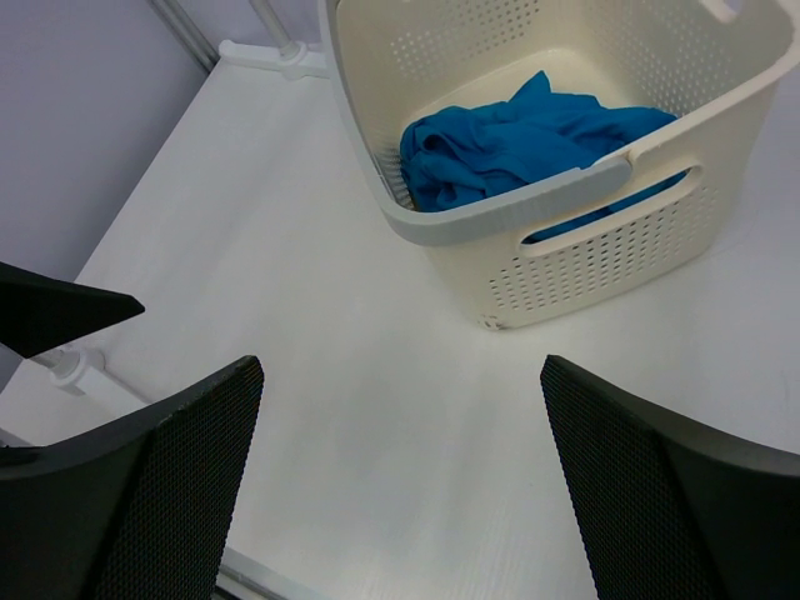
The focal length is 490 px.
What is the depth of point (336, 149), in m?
0.65
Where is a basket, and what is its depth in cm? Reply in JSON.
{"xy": [704, 61], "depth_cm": 35.8}
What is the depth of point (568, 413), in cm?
12.9
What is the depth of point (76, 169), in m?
0.74
